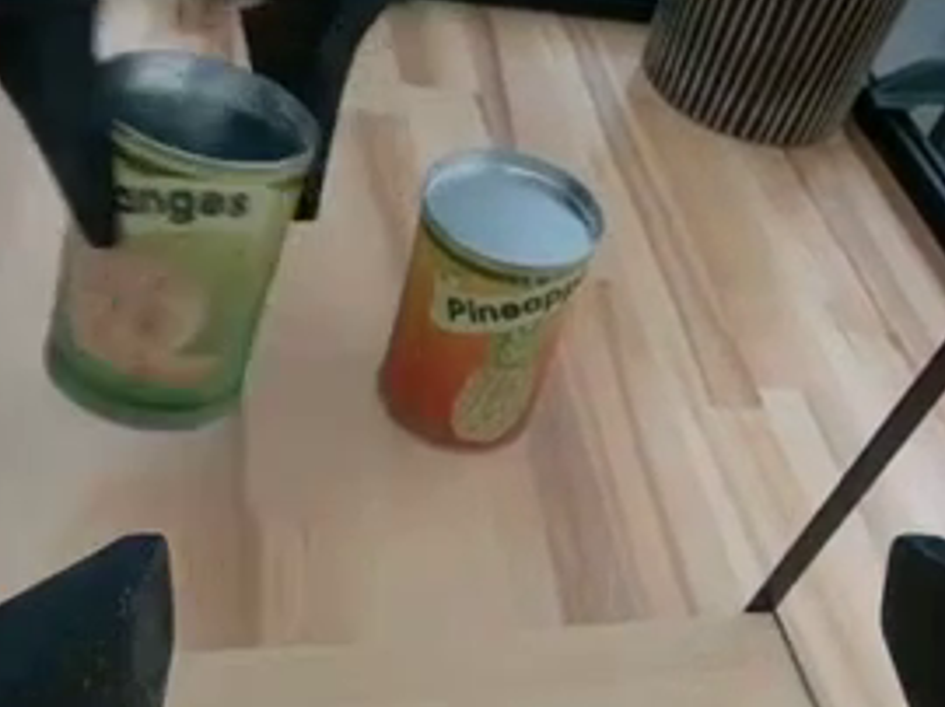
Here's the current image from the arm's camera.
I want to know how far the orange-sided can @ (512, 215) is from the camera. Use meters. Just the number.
0.412
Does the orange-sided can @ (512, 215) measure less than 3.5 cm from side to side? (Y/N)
N
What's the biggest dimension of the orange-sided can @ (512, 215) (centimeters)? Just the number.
11.7
